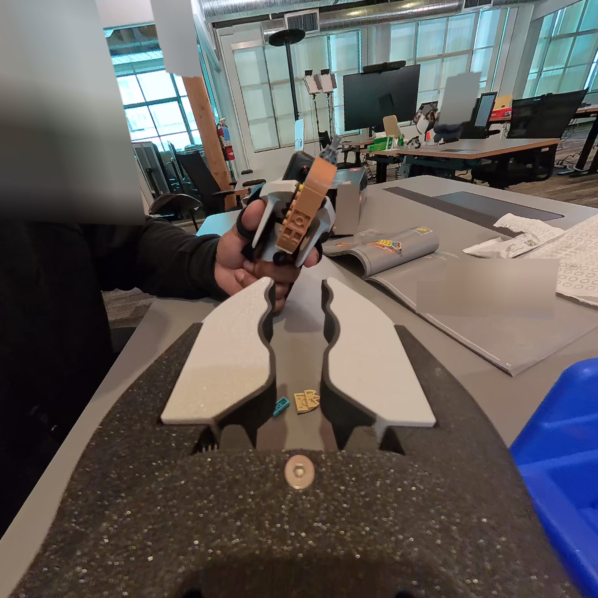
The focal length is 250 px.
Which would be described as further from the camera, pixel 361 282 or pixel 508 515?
pixel 361 282

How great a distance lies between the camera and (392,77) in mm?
4413

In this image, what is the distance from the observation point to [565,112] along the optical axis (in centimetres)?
209.0

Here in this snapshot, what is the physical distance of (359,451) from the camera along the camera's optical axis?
0.184ft

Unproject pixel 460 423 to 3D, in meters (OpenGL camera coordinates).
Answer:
(0.040, -0.031, -0.063)

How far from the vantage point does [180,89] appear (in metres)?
4.602

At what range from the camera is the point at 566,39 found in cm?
487.5

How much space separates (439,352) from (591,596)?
157 millimetres

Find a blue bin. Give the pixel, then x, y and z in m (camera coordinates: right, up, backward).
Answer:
[563,453], at (0.109, -0.064, -0.104)

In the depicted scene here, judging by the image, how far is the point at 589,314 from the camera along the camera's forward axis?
23.6 centimetres

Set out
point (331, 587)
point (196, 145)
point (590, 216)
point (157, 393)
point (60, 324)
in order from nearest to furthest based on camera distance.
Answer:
1. point (331, 587)
2. point (157, 393)
3. point (60, 324)
4. point (590, 216)
5. point (196, 145)

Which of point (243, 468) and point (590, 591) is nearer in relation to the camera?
point (243, 468)

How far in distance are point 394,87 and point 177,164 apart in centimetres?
451.8

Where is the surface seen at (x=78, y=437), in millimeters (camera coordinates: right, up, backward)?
(-182, -114, -207)

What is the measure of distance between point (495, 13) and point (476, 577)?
8.519m

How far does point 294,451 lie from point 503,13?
8.555 m

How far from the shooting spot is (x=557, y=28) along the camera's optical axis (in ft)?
15.960

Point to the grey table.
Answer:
[181, 323]

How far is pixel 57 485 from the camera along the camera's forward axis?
177mm

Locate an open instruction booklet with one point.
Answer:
(453, 291)
